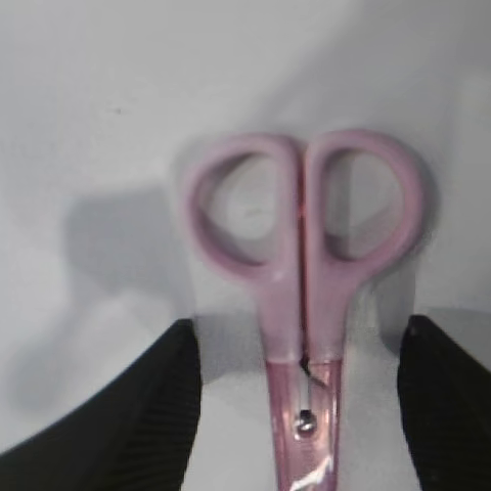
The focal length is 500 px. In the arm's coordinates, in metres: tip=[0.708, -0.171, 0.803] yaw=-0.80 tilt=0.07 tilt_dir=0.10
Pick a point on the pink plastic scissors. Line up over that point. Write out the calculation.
Pink plastic scissors: pixel (304, 256)
Going straight down, the gripper lands at: (298, 331)
Error right in the picture ≈ 0.001 m
Error up in the picture ≈ 0.018 m
Picture right, in the arm's axes = (cos(yaw), sin(yaw)) = (cos(-0.80), sin(-0.80)) = (0.697, -0.717)
Picture up, in the arm's axes = (-sin(yaw), cos(yaw)) = (0.717, 0.697)
Move = error right × picture right + error up × picture up = 0.001 × (0.697, -0.717) + 0.018 × (0.717, 0.697) = (0.014, 0.012) m
Goal = tip + move = (0.708, -0.171) + (0.014, 0.012) = (0.722, -0.159) m
Length of the move = √(0.014² + 0.012²) = 0.018 m
Lined up before moving (within 0.02 m)? 0.018 < 0.02, so yes
